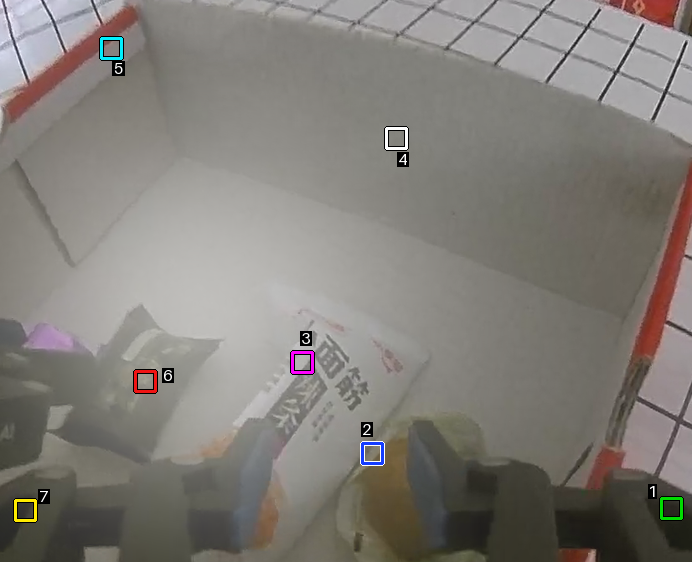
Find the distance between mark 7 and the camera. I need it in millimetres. It's about 78 millimetres away.
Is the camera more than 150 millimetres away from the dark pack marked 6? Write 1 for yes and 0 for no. 1
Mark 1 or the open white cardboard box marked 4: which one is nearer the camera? Mark 1 is closer.
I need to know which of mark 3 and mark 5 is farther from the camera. Farther: mark 5
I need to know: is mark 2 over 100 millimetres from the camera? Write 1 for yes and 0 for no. 1
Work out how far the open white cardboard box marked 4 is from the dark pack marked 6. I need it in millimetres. It's about 150 millimetres.
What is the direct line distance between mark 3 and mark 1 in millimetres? About 159 millimetres, straight-line.
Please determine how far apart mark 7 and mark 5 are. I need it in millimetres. roughly 263 millimetres
